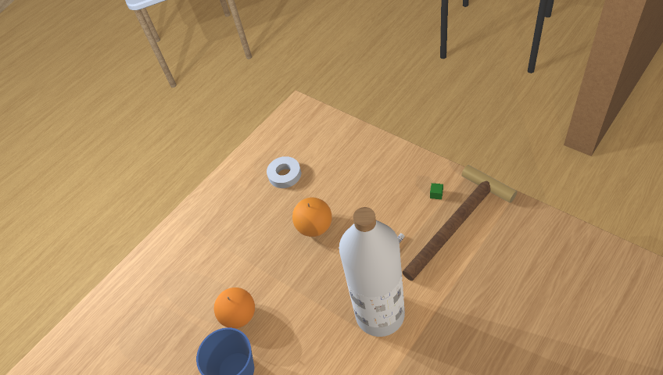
1. What's the depth of the hammer at x=459, y=216 in this frame? (Unit: cm)
108.8
2. Pick the nearer of the block at x=436, y=191 and the bottle at x=373, y=273.
bottle
3. Would you say the point at x=413, y=276 sits under 40 centimetres away from the camera?
no
4. What is the depth value of the point at x=241, y=92? (Unit: cm)
260.8
5. What's the distance to the point at x=223, y=321 from the camera position? (Unit: cm)
100.1
6. Say the depth of the point at x=255, y=283. (Unit: cm)
109.1
7. Compute the depth of the point at x=392, y=283 in camera coordinates. (Unit: cm)
85.9
